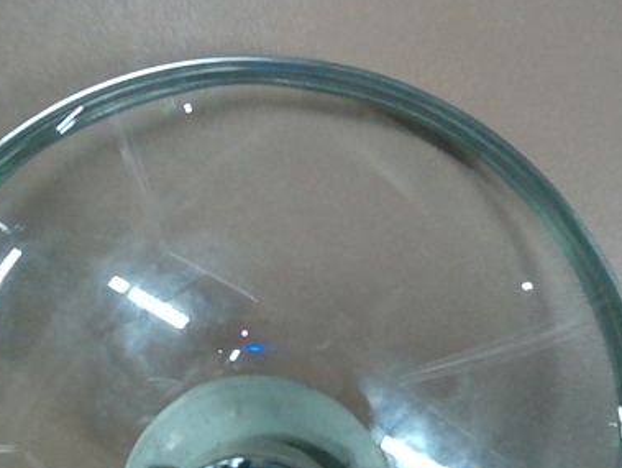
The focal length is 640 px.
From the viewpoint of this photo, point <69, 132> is 20 centimetres away.
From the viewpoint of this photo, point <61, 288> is 20 centimetres away.
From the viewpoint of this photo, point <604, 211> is 22 centimetres away.
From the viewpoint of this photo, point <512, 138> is 22 centimetres away.
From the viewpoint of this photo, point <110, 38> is 21 centimetres away.
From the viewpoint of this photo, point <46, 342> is 21 centimetres away.
